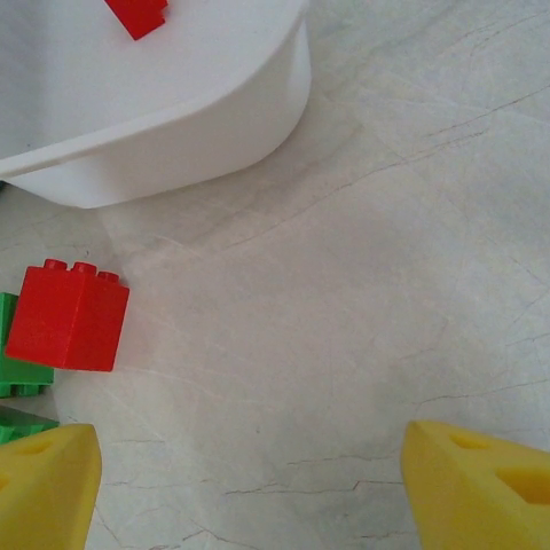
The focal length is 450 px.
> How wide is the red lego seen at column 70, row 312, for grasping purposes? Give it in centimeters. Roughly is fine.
Approximately 4 centimetres.
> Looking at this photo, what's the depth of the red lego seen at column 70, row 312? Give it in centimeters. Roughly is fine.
Approximately 18 centimetres.
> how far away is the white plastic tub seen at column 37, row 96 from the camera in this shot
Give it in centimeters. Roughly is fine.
Approximately 24 centimetres.
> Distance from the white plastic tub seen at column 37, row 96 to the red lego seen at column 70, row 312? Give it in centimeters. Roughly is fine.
Approximately 13 centimetres.
